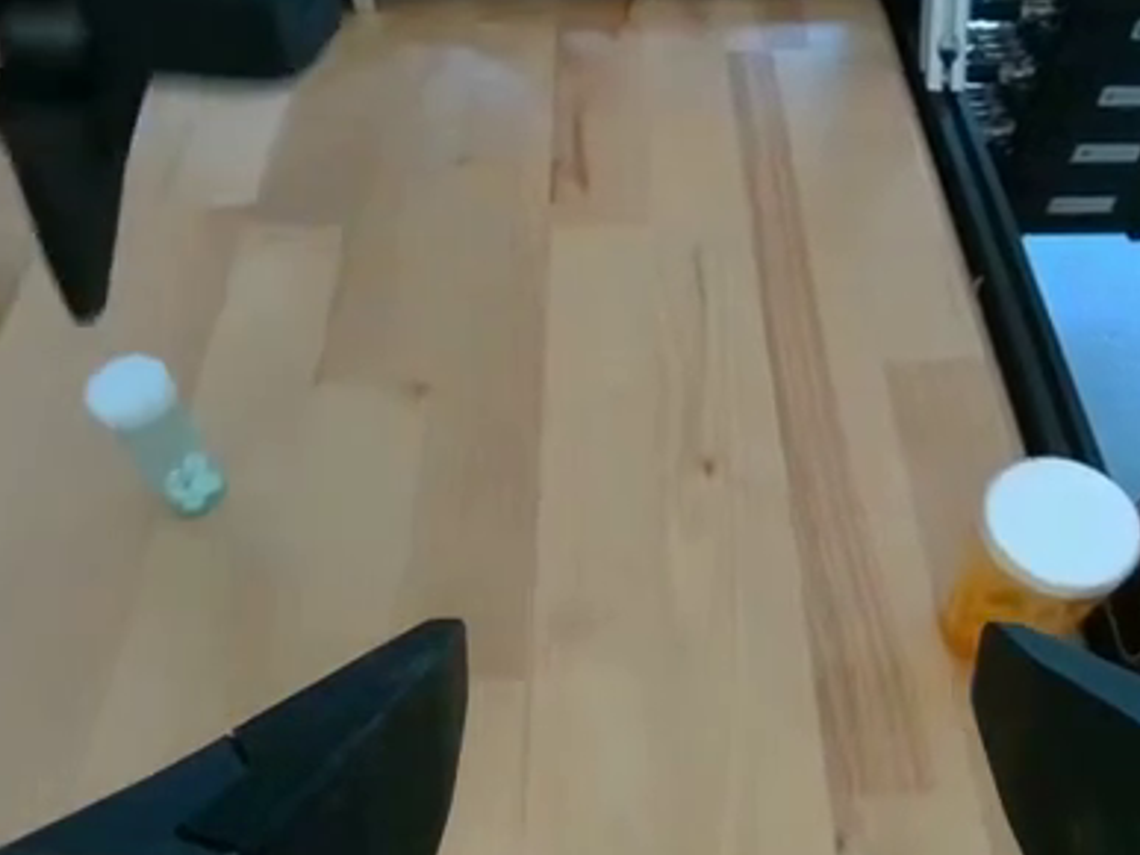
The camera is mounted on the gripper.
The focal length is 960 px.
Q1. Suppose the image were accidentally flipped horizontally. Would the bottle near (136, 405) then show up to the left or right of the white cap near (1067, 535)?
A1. right

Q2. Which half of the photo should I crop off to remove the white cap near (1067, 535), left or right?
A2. right

